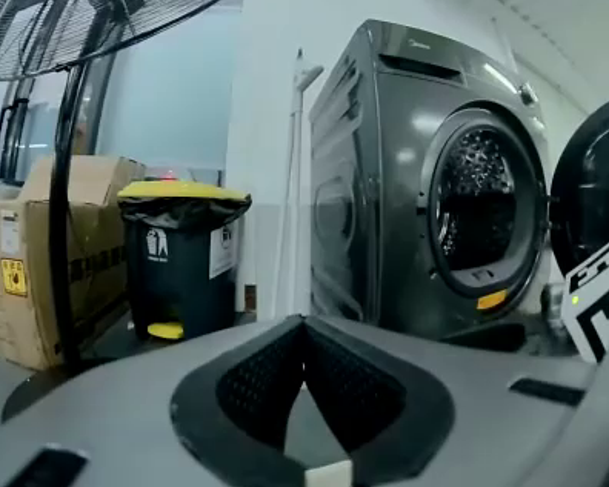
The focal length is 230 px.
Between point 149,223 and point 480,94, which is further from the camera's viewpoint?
point 149,223

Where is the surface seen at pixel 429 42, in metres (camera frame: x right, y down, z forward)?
(0.259, -0.390, 0.322)

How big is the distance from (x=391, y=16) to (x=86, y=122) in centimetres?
215.6

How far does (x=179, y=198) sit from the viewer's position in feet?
2.063

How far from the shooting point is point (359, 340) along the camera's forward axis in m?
0.093

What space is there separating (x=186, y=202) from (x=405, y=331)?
0.642 metres

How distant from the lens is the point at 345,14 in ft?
3.195

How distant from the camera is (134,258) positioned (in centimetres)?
70.9

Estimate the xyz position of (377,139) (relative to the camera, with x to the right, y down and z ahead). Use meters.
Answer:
(0.119, -0.165, 0.337)

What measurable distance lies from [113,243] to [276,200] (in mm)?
727

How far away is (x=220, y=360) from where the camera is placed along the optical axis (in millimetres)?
77

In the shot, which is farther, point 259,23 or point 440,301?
point 259,23

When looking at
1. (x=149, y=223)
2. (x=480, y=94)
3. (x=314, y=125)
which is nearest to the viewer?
(x=480, y=94)

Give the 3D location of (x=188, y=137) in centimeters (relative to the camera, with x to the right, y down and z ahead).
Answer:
(-73.5, -64.6, 125.4)

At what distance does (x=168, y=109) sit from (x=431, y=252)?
1618 mm

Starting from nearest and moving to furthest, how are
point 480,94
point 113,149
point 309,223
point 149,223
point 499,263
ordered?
point 480,94
point 499,263
point 149,223
point 309,223
point 113,149

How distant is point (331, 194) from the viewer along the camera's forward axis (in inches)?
23.49

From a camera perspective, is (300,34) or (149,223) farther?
(300,34)

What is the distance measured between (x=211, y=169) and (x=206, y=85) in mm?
581

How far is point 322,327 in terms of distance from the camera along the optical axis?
0.351ft

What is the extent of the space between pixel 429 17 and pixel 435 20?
61 mm

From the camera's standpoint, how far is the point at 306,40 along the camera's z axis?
96.1 centimetres

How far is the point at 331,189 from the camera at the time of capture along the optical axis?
595 mm
